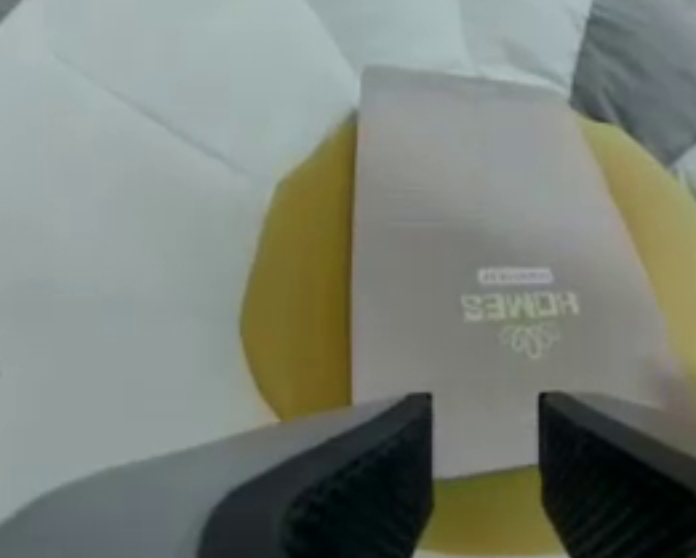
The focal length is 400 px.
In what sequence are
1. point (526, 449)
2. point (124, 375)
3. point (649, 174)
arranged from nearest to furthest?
1. point (526, 449)
2. point (124, 375)
3. point (649, 174)

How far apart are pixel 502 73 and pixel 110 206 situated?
363 mm

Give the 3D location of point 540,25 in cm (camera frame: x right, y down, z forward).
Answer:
(19.9, -28.3, 35.5)

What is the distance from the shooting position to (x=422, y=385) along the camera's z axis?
0.169 meters

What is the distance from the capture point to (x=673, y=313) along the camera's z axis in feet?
0.677

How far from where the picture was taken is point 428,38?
1.143 ft

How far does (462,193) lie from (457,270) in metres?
0.049

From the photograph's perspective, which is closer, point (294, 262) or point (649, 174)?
point (294, 262)

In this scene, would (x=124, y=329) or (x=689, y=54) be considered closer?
(x=124, y=329)

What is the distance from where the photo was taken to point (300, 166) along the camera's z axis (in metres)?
0.274

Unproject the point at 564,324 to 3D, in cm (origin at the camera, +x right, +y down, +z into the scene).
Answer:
(10.2, 2.5, 17.7)

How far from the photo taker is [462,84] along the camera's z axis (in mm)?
258

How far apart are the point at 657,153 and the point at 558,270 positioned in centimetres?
27.9

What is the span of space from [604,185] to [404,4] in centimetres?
27.6

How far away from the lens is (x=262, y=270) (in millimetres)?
231

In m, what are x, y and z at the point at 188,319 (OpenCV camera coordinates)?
(-0.081, 0.021, 0.212)

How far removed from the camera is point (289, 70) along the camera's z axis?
12.03 inches

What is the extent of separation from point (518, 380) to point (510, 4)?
0.409 m

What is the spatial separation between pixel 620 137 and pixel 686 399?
25.8cm

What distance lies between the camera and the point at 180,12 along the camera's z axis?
0.287 metres

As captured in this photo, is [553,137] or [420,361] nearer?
[420,361]

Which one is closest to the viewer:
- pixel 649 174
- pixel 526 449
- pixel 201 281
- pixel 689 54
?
pixel 526 449

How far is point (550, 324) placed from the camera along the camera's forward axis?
178 mm
